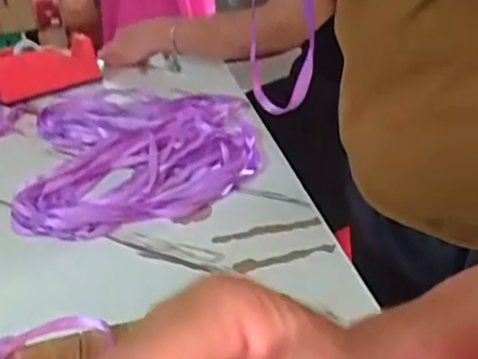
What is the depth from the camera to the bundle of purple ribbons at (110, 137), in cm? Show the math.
Edge pixels: (30, 181), (250, 177)
Real size parallel to the image plane ≈ 26.0 cm
Size in the image = √((250 − 30)² + (181 − 177)²) = 220 px
Focal length ≈ 640 px
Distance = focal length × real size ÷ size in the image = 640 × 26.0 ÷ 220 = 75.6 cm
